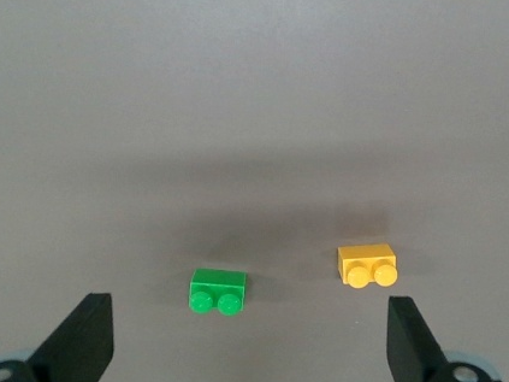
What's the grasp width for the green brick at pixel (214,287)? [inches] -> Around 1.7 in.
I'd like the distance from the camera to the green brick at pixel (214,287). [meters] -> Around 0.533 m.
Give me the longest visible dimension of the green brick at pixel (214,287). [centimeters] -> Around 6.2 cm.
